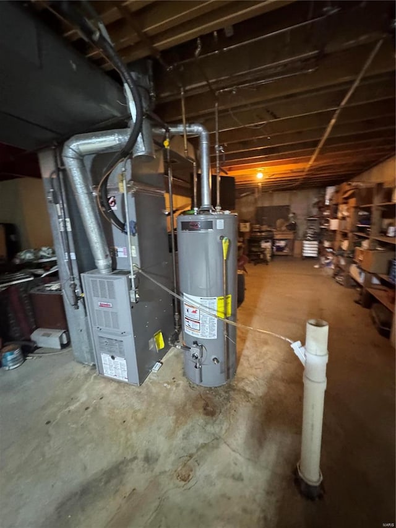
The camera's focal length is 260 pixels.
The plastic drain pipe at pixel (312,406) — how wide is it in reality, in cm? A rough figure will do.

10

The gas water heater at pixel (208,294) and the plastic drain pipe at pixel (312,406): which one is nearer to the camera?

plastic drain pipe

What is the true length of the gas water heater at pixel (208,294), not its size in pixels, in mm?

1335

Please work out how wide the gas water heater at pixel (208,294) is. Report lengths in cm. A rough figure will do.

42

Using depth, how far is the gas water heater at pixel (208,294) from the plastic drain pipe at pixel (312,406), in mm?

944

